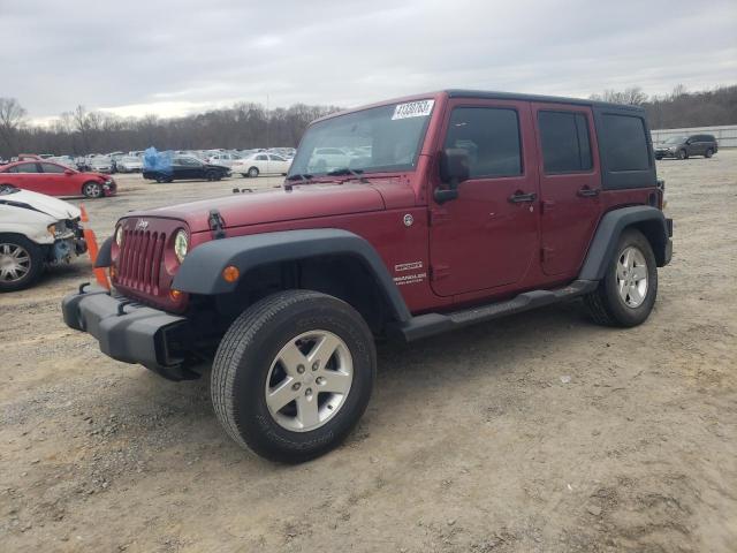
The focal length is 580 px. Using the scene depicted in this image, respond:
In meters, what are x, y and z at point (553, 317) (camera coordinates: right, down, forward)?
(1.75, 0.39, 5.53)

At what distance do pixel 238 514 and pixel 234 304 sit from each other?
121cm

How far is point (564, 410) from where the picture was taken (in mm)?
3566

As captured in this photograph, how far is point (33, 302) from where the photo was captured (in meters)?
6.89

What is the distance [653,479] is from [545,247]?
82.4 inches

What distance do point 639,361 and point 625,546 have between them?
224 centimetres

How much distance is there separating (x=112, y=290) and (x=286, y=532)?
2079mm

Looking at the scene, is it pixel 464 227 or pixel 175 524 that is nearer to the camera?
pixel 175 524

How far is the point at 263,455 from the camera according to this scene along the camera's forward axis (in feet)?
9.62

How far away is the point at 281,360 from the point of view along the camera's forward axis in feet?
9.73

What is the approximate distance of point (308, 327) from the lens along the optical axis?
2.98m

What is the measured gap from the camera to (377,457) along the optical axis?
3115mm

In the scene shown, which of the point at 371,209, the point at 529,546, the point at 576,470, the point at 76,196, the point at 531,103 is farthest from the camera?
the point at 76,196

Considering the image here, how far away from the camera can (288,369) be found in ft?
9.84

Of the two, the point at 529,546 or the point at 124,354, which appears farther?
the point at 124,354

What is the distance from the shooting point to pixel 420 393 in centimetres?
394

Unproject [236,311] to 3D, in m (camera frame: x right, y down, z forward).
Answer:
(-0.79, 0.21, 3.47)

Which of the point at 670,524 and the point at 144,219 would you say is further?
the point at 144,219

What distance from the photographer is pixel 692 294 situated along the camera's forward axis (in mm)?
6035

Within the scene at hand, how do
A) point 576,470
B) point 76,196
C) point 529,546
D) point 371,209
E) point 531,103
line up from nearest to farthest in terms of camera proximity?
1. point 529,546
2. point 576,470
3. point 371,209
4. point 531,103
5. point 76,196

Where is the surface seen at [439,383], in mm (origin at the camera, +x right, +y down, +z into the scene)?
(498, 748, 4094)

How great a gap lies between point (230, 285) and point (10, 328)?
14.2 feet

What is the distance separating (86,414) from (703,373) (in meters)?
4.15
